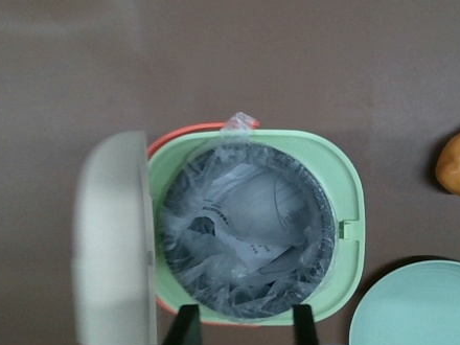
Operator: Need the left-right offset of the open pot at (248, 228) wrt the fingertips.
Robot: 11 mm left
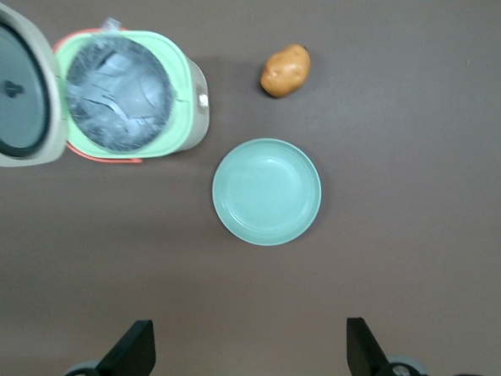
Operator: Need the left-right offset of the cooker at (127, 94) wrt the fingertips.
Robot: 176 mm left
